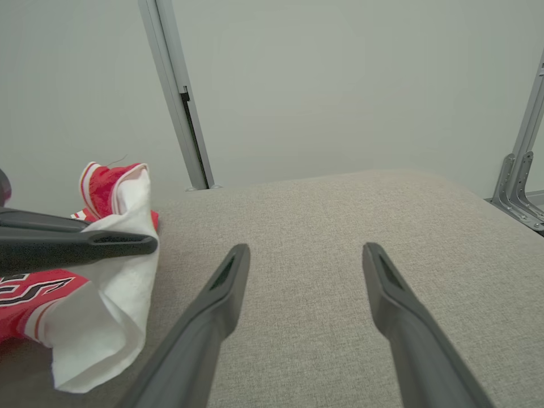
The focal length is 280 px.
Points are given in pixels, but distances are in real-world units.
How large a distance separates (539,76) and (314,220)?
90.3 centimetres

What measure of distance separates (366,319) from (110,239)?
0.608 ft

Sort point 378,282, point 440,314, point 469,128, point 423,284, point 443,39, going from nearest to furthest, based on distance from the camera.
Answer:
point 378,282 < point 440,314 < point 423,284 < point 443,39 < point 469,128

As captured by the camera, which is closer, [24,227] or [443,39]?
[24,227]

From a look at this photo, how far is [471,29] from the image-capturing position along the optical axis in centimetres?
68.4

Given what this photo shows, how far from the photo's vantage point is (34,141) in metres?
0.76

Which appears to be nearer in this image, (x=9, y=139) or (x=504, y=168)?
(x=9, y=139)

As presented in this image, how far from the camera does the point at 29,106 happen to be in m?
0.73

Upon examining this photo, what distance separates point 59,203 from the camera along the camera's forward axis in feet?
2.74

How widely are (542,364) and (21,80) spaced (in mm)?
1020

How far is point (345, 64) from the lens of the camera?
0.72m

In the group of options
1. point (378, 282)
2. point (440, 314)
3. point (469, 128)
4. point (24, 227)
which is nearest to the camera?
point (378, 282)

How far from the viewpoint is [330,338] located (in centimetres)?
20.0

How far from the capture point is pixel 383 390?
164 mm

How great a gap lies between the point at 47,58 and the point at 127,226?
0.76 meters

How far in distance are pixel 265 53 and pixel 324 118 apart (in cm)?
21.5

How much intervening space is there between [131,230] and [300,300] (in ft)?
0.47

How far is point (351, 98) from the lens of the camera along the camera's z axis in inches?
29.62

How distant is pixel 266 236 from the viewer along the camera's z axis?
0.33 m

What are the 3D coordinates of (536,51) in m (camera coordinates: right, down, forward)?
(0.734, -0.429, 0.706)

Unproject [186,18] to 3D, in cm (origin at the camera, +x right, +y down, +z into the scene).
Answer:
(-18.9, -41.4, 66.9)

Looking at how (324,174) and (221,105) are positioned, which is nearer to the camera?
(221,105)

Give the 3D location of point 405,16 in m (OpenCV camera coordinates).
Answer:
(0.325, -0.458, 0.673)
